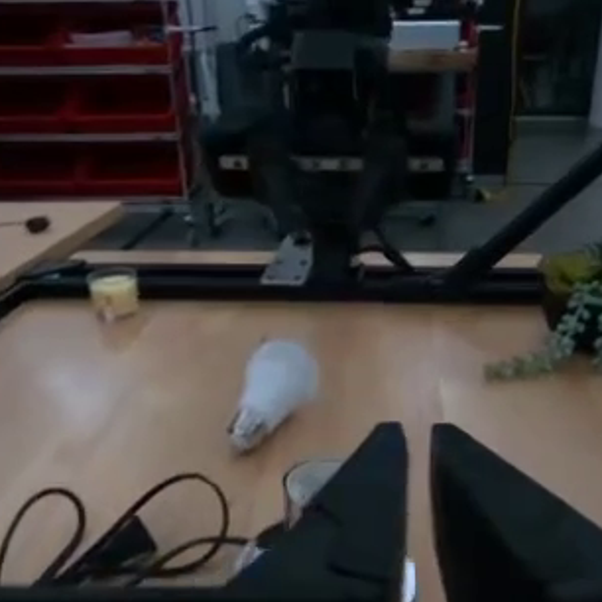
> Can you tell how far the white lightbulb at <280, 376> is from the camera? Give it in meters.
0.477 m.
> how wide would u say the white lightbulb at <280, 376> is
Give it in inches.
Best guess: 1.9 in.
